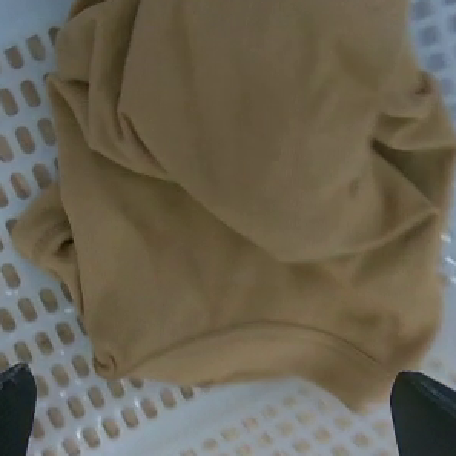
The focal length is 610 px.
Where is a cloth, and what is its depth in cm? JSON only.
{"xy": [228, 169], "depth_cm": 22.1}
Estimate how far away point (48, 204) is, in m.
0.249
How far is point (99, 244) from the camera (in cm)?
24.5
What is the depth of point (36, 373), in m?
0.264
